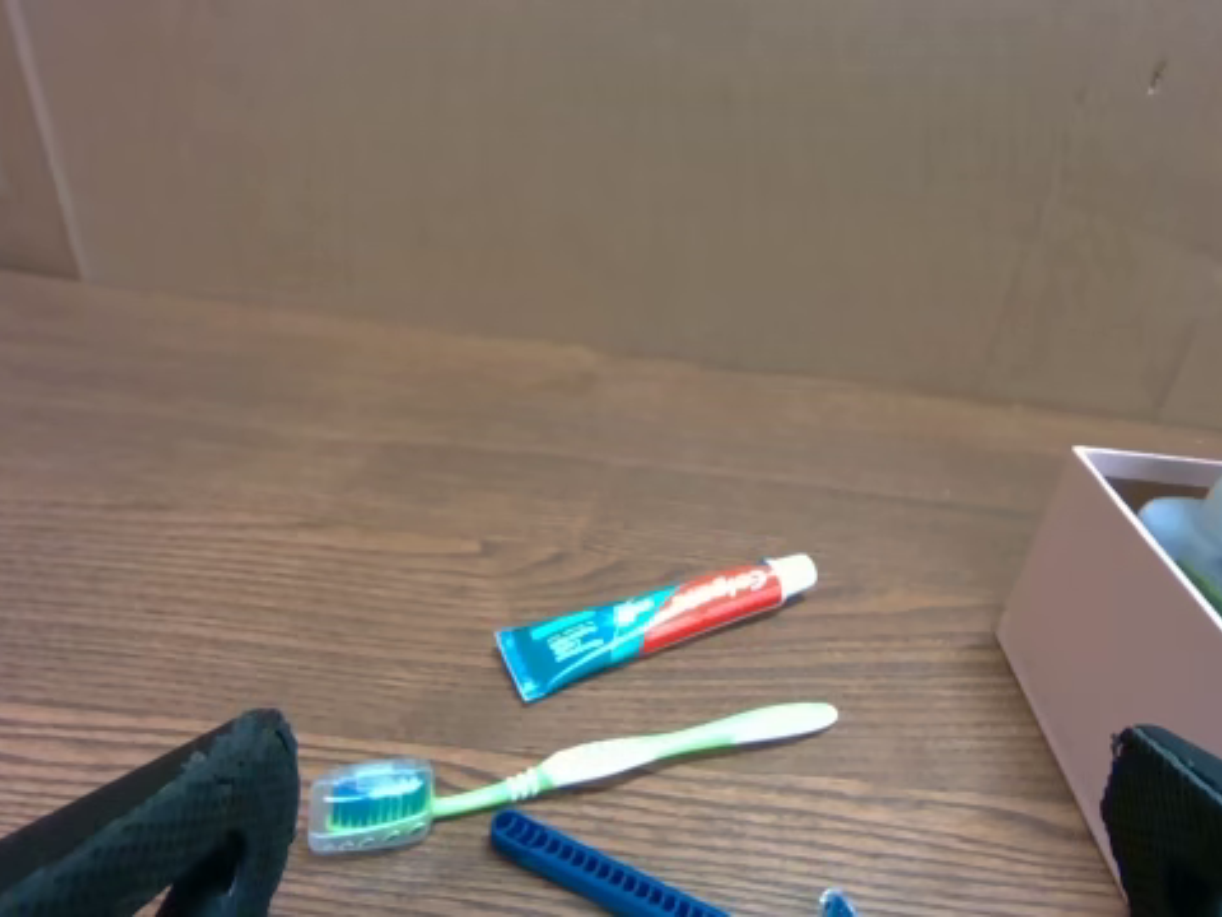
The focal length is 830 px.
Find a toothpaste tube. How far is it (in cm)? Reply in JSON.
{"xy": [589, 640], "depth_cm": 33.3}
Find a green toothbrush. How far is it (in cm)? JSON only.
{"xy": [375, 803], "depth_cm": 24.9}
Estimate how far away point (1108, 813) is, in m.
0.096
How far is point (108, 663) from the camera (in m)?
0.302
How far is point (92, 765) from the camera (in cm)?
26.6
